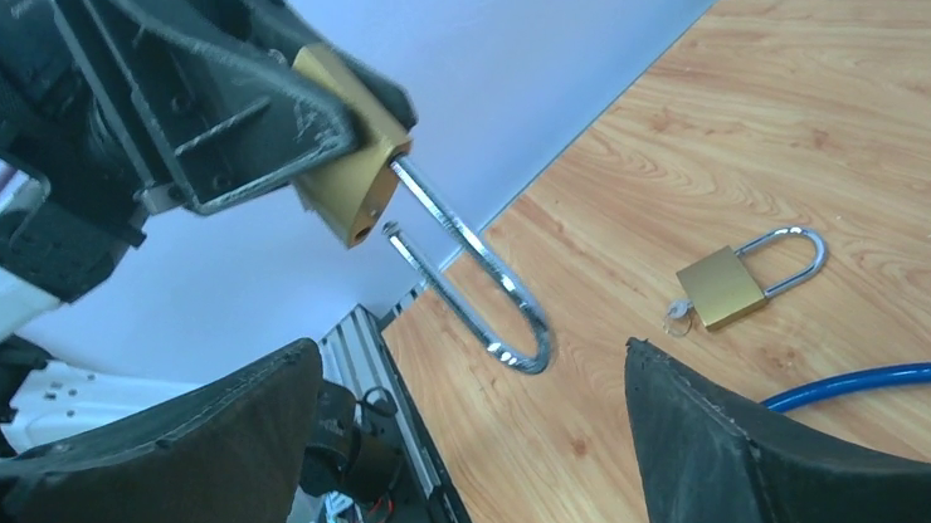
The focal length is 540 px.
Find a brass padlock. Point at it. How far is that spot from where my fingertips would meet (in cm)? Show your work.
Where the fingertips would meet: at (467, 352), depth ≈ 14.9 cm
Brass padlock: at (726, 293), depth ≈ 43.5 cm
Forward = object depth − fingertip depth = 43.5 − 14.9 = 28.6 cm
Right of the fingertips ≈ 19.8 cm
Down from the fingertips ≈ -1.3 cm
Distance = √(forward² + right² + down²) = √(28.6² + 19.8² + (-1.3)²) = 34.8 cm
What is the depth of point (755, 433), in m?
0.08
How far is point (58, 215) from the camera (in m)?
0.27
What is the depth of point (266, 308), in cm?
75.6
